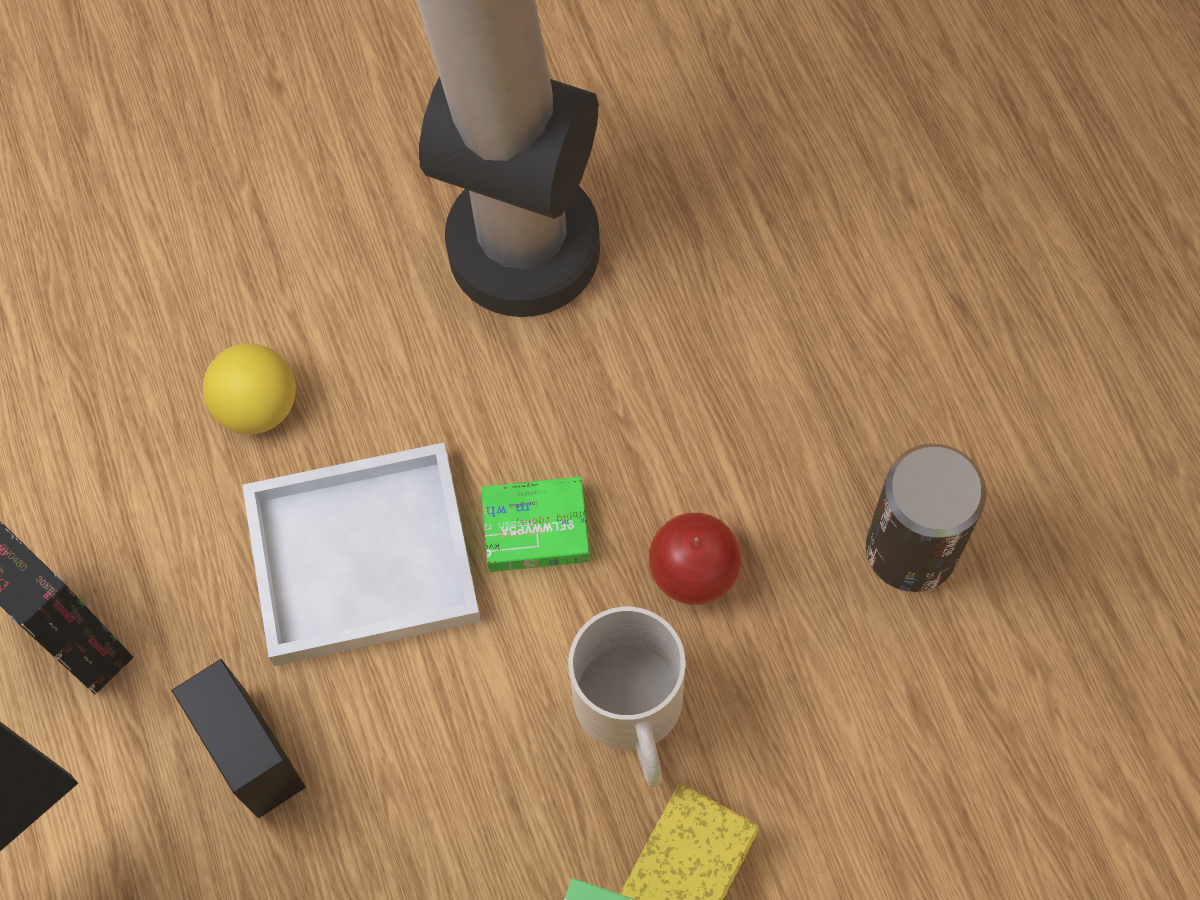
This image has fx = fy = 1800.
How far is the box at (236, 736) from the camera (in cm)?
126.6
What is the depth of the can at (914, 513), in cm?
115.1
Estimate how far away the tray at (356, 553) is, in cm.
126.9
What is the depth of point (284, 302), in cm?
137.7
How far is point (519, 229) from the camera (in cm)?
128.9
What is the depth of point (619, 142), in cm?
142.5
